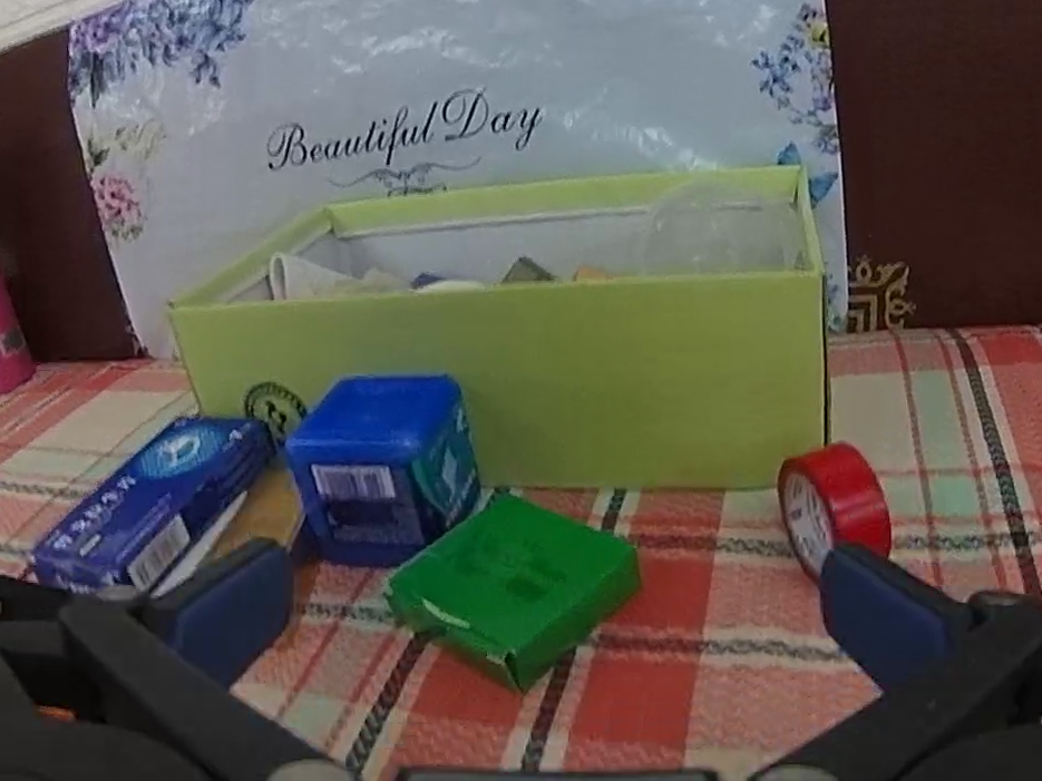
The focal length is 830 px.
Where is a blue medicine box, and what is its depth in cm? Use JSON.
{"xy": [380, 459], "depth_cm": 27.9}
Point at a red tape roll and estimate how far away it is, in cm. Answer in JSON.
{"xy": [831, 499], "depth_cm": 24.4}
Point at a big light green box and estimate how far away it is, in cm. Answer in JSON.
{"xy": [627, 379], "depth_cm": 30.5}
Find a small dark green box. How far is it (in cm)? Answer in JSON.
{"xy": [516, 585], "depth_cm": 25.7}
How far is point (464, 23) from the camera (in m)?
0.43
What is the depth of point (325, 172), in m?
0.48
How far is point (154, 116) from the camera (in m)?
0.49
